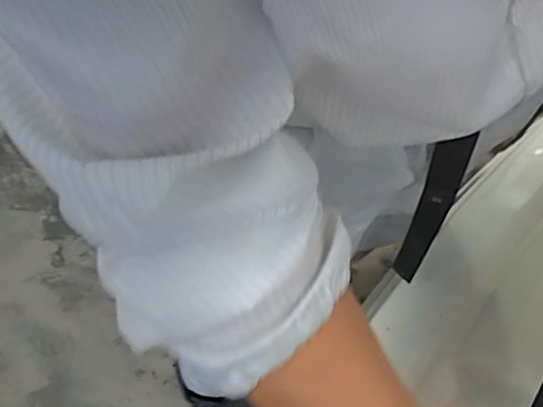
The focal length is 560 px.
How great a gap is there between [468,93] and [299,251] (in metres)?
0.144

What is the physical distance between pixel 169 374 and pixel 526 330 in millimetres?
853

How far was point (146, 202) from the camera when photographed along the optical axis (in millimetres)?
211

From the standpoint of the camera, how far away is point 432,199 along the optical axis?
0.557 metres

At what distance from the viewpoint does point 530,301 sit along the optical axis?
608 mm

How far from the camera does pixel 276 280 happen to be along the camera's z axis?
0.814 ft

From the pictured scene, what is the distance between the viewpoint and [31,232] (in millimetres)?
1374

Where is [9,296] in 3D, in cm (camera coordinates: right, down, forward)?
(-60.8, 21.9, 129.0)

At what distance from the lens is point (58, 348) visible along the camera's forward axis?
1260 mm

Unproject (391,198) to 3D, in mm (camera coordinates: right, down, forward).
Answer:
(123, -4, 580)

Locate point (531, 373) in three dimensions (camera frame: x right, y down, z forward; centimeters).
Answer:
(25.2, 16.6, 53.6)

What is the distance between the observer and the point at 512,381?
543 mm

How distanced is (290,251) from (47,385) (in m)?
1.166

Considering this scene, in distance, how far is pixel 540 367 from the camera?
53.6cm

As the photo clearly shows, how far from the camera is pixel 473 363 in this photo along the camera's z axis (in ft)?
1.938
